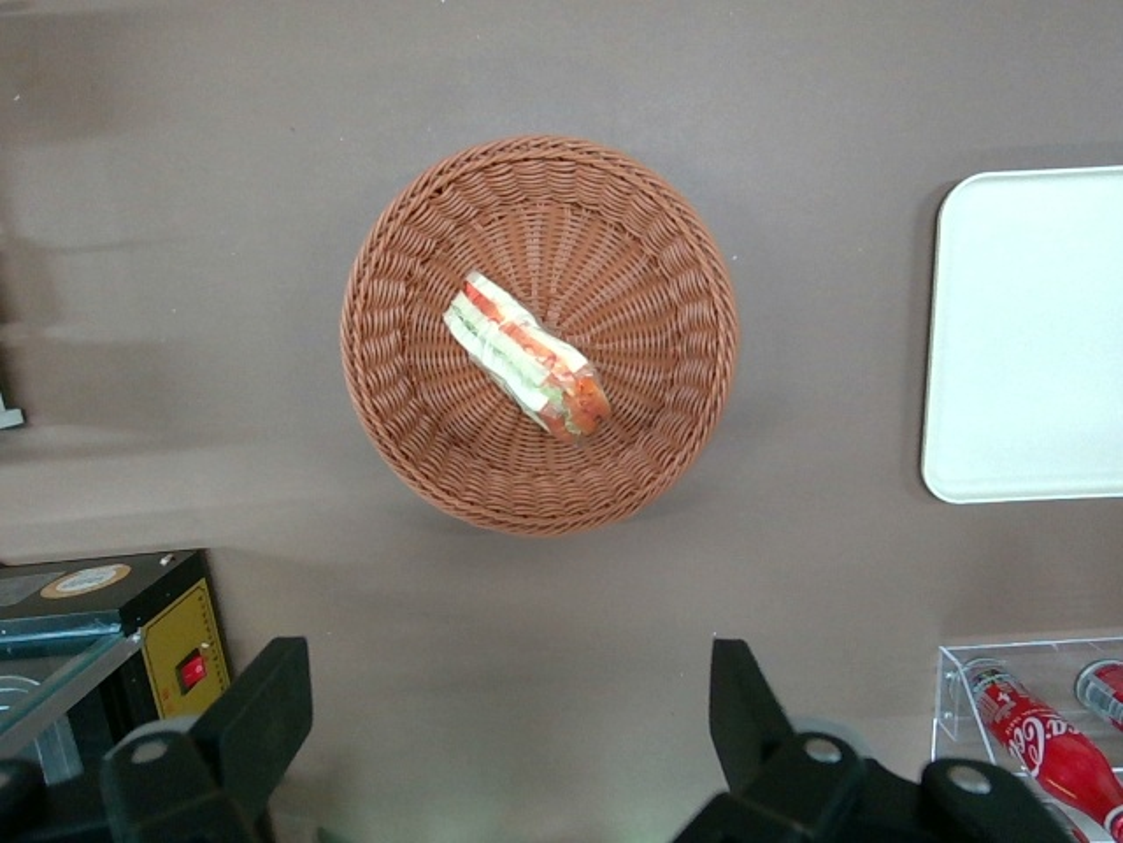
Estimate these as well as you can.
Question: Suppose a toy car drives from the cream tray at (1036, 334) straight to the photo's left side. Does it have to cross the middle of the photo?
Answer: yes

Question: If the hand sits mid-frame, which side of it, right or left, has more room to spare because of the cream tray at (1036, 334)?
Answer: left

